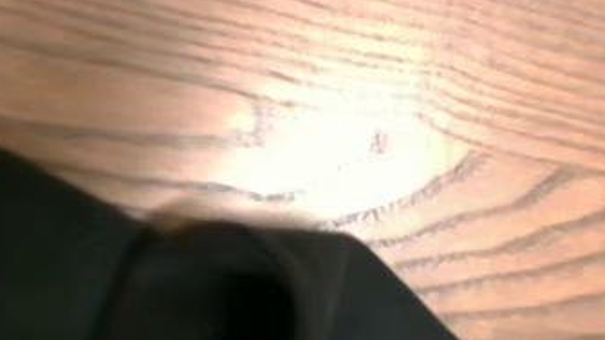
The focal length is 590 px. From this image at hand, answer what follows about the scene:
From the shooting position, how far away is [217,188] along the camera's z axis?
160mm

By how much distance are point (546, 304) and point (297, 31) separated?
0.11m

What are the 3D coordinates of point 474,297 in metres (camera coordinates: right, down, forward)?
(0.053, 0.039, 0.177)

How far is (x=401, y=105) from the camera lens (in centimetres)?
17.2

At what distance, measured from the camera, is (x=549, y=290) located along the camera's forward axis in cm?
18.3

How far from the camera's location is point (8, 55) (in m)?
0.15

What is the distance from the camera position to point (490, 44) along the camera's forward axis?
0.586 feet

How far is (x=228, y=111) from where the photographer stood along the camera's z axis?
0.16 metres

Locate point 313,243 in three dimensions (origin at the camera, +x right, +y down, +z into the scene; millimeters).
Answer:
(3, 21, 164)

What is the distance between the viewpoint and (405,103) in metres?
0.17

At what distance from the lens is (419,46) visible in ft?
0.57

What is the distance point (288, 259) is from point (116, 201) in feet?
0.16

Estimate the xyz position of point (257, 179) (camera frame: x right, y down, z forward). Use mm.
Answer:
(-12, 3, 162)

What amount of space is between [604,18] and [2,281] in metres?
0.19

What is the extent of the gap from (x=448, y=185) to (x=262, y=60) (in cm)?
6.5

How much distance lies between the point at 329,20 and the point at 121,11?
0.06m

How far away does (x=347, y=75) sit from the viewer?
16.8cm
